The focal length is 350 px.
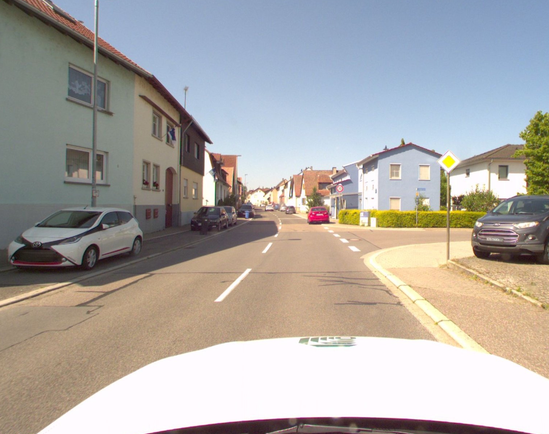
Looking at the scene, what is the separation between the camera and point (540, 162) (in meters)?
13.7

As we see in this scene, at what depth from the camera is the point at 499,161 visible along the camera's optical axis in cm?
2794

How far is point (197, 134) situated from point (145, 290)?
24778 millimetres

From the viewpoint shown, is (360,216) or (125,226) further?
(360,216)

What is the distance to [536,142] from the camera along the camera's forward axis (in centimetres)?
1391

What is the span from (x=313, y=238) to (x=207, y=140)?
18623 mm

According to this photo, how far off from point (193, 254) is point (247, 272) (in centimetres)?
397

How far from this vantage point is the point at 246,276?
802cm

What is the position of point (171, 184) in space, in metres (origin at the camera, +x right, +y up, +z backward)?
(-6.47, 2.10, -23.80)

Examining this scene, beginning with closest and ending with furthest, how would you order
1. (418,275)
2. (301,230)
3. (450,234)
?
(418,275), (450,234), (301,230)

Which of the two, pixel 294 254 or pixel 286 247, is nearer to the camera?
pixel 294 254

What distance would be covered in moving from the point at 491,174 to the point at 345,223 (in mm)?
13774

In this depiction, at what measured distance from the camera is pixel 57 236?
8.70 metres

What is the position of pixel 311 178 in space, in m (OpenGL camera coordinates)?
(7.00, 6.93, -62.67)

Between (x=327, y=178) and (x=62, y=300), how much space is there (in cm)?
5729

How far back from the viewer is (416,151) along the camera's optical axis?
91.7ft

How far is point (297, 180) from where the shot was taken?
76834mm

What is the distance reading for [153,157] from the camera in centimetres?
1933

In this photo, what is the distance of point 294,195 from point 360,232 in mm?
57068

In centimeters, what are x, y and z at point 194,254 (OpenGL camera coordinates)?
(-253, -118, -1208)

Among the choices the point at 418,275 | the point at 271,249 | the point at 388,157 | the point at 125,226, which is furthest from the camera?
the point at 388,157

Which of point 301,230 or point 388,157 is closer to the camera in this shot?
point 301,230

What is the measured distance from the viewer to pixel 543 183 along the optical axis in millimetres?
13898
